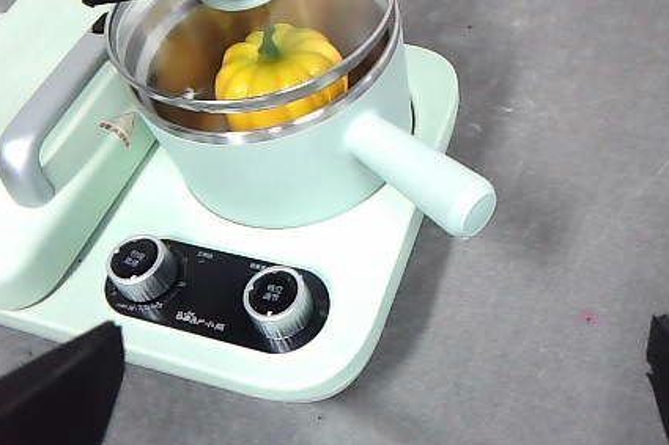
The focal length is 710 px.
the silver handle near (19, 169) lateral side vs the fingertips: Left
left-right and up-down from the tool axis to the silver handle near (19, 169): Left: 20.1 centimeters, down: 6.7 centimeters
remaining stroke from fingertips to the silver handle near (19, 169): 26.3 centimeters
